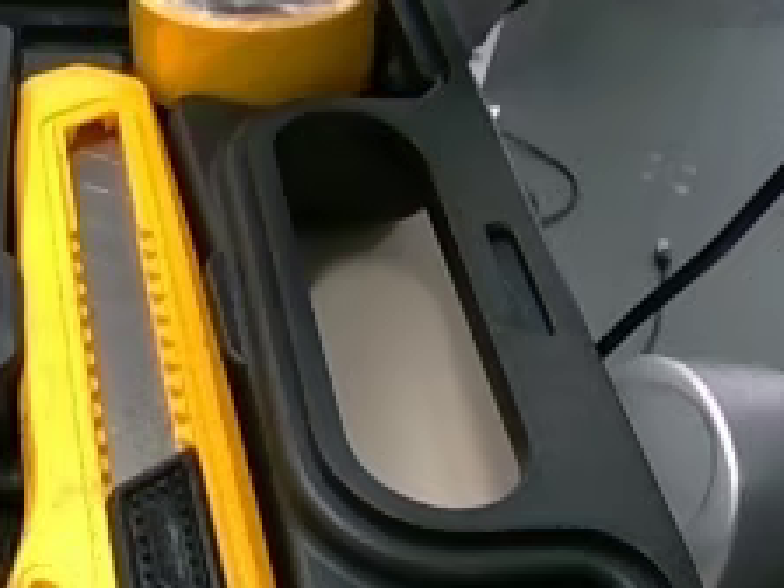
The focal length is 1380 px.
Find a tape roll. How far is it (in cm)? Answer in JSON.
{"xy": [239, 15], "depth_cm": 24.8}
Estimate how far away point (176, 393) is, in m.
0.204
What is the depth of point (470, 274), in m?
0.225
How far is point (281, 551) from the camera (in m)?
0.190
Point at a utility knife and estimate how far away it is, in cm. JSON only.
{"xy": [124, 414], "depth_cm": 20.0}
